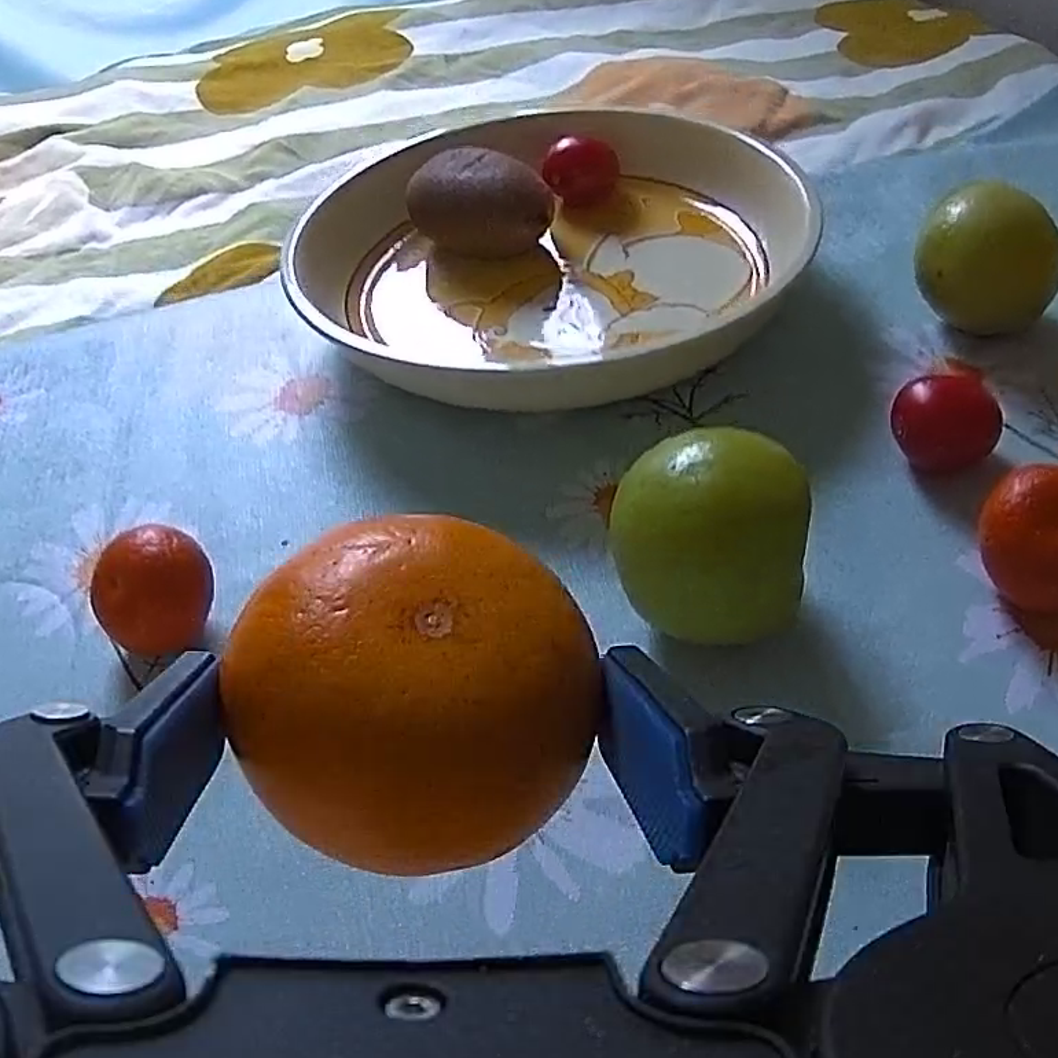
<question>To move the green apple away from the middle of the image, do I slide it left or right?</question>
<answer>right</answer>
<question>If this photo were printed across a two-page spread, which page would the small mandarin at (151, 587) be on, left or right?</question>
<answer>left</answer>
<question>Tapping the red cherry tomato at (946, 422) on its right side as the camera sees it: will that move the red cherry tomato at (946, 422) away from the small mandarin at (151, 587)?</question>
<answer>no</answer>
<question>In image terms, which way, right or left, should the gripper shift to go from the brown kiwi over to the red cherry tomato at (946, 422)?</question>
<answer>right</answer>
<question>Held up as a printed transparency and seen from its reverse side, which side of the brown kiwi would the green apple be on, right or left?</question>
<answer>left</answer>
